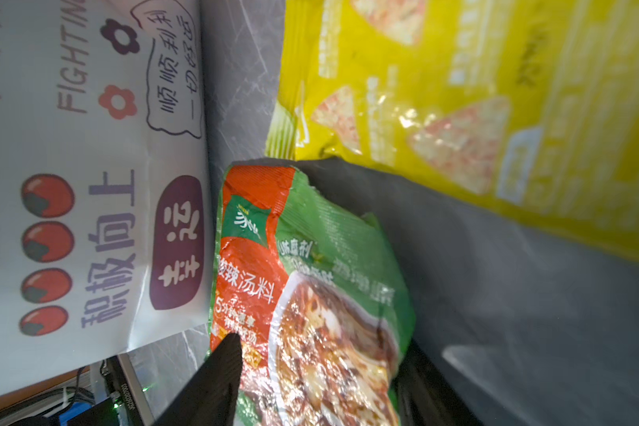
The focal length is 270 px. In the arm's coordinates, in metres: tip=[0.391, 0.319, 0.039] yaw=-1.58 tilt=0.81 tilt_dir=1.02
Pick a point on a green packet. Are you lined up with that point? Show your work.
Green packet: pixel (310, 294)
Spot straight below the gripper: (313, 346)
Offset right in the image ≈ 0.002 m
Offset up in the image ≈ 0.019 m
Image right, in the arm's axes = (cos(yaw), sin(yaw)) = (cos(-1.58), sin(-1.58)) = (-0.009, -1.000)
Image up, in the arm's axes = (-sin(yaw), cos(yaw)) = (1.000, -0.009)
Move = offset right · image right + offset up · image up = 0.002 · (-0.009, -1.000) + 0.019 · (1.000, -0.009) = (0.019, -0.002) m
New position = tip + move = (0.391, 0.319) + (0.019, -0.002) = (0.410, 0.317) m
Distance to move = √(0.019² + (-0.002)²) = 0.019 m
Lined up (within 0.02 m)? 0.019 < 0.02, so yes
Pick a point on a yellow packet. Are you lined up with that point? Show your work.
Yellow packet: pixel (507, 84)
Spot straight below the gripper: (313, 346)
Offset right in the image ≈ 0.054 m
Offset up in the image ≈ 0.073 m
Image right, in the arm's axes = (cos(yaw), sin(yaw)) = (cos(-1.58), sin(-1.58)) = (-0.009, -1.000)
Image up, in the arm's axes = (-sin(yaw), cos(yaw)) = (1.000, -0.009)
Move = offset right · image right + offset up · image up = 0.054 · (-0.009, -1.000) + 0.073 · (1.000, -0.009) = (0.073, -0.055) m
New position = tip + move = (0.391, 0.319) + (0.073, -0.055) = (0.464, 0.264) m
Distance to move = √(0.073² + (-0.055)²) = 0.091 m
Lined up (within 0.02 m)? 0.091 ≥ 0.02, so no
